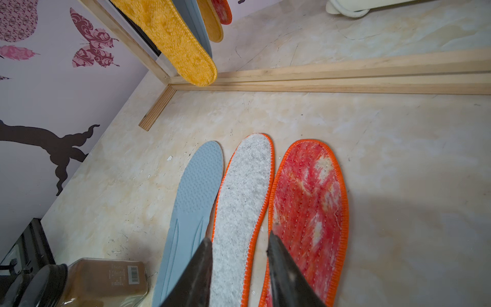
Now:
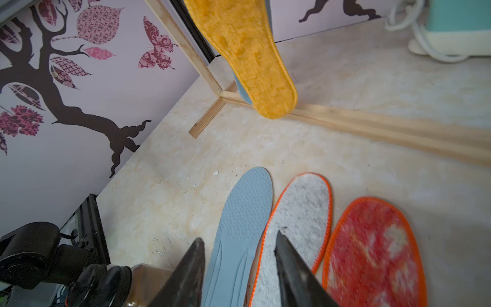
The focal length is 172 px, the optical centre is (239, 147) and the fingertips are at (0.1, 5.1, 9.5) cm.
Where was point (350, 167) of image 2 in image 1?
[287, 120]
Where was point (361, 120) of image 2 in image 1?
[290, 74]
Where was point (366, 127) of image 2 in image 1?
[296, 81]
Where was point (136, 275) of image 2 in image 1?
[75, 271]
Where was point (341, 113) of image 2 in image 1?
[273, 72]
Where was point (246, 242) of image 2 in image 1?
[201, 211]
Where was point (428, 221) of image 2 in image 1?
[347, 147]
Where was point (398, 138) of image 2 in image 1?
[321, 85]
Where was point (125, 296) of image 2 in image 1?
[57, 295]
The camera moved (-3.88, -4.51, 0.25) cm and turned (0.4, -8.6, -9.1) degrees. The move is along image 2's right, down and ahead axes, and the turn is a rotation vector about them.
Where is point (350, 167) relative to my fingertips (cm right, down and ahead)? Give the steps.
In image 1: (287, 120)
Lens distortion: small, but non-square pixels can throw off triangulation
Depth by eye ≈ 23.0 cm
Right of the camera ≈ 14.9 cm
Down from the camera ≈ 2.4 cm
Offset = (right, down, depth) − fingertips = (14.9, 2.4, 23.0) − (0.1, 5.1, 9.5) = (14.8, -2.7, 13.5) cm
Would the fingertips close on that exact spot? no
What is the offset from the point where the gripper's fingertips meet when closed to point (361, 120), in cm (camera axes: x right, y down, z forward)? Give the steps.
In image 1: (290, 74)
Lens distortion: small, but non-square pixels can throw off triangulation
Depth by eye ≈ 22.4 cm
Right of the camera ≈ 16.0 cm
Down from the camera ≈ -3.3 cm
Offset = (right, down, depth) − fingertips = (16.0, -3.3, 22.4) − (0.1, 5.1, 9.5) = (15.9, -8.4, 12.9) cm
Would the fingertips close on that exact spot? no
